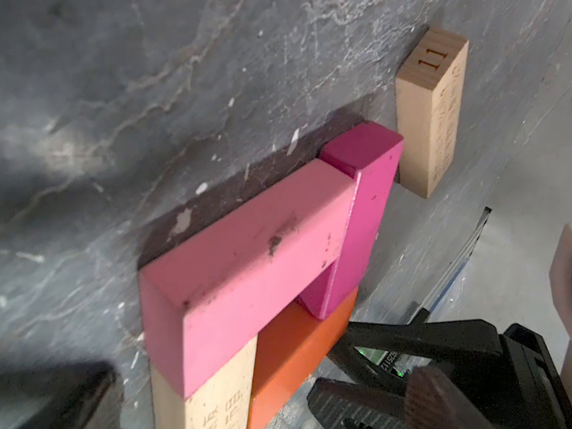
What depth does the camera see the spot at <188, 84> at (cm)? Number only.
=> 7.3
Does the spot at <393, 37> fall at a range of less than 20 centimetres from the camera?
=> Yep
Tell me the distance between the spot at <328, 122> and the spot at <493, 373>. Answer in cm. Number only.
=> 14.6
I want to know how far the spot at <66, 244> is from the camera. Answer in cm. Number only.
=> 7.0
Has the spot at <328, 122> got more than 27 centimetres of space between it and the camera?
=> Nope
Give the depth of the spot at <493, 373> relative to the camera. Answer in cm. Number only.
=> 20.4
